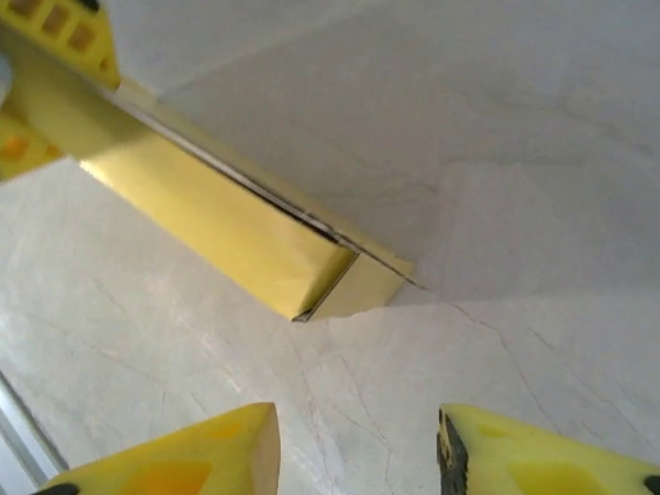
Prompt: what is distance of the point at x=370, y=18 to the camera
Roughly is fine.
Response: 0.30 m

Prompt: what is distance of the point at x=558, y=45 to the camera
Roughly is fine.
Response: 0.27 m

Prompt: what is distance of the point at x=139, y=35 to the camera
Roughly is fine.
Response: 0.34 m

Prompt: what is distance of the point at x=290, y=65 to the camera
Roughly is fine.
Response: 0.31 m

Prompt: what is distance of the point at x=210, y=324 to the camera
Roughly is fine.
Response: 0.31 m

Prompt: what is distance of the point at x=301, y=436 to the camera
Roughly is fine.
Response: 0.28 m

